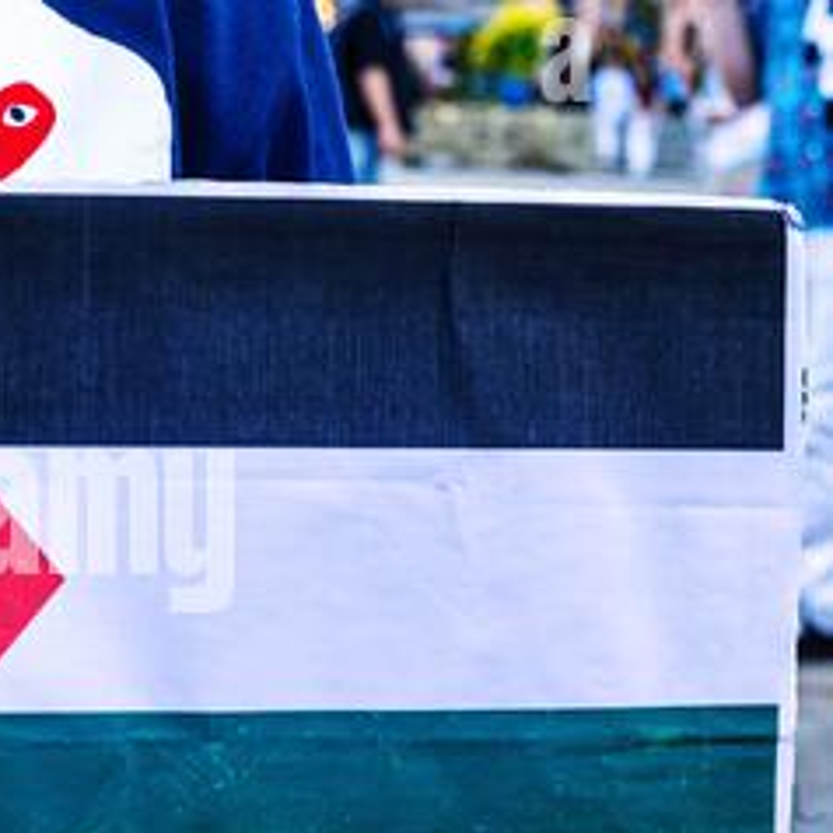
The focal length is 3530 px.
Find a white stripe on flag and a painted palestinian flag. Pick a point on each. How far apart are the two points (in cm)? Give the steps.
White stripe on flag: pixel (428, 589), depth ~ 100.5 cm
Painted palestinian flag: pixel (267, 568), depth ~ 100.1 cm
Gap across the image ~ 4.6 cm
Depth gap = 100.5 - 100.1 = 0.4 cm
Total distance = sqrt(gap across the image**2 + depth gap**2) = sqrt(4.6**2 + 0.4**2) = 4.6 cm
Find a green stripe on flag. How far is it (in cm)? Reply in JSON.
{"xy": [320, 813], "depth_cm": 100.3}
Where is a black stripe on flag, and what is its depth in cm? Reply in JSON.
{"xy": [313, 320], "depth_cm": 99.0}
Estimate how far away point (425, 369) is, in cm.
99.8
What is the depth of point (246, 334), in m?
0.991
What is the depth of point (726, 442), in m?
1.009
